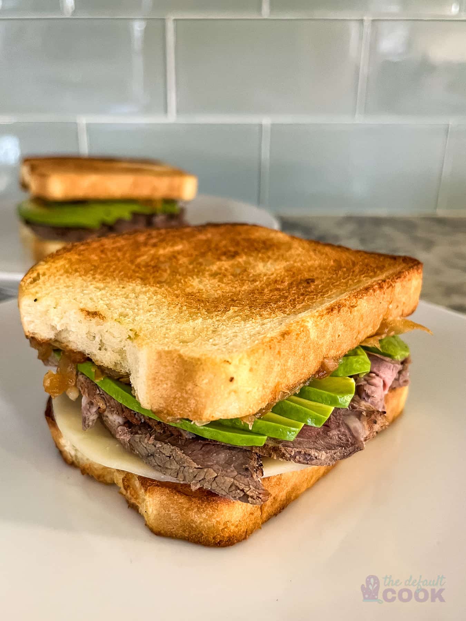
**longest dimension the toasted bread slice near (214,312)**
5.4 in

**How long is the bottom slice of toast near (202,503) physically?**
4.2 in

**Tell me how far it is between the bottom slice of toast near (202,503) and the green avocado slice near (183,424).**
1.1 in

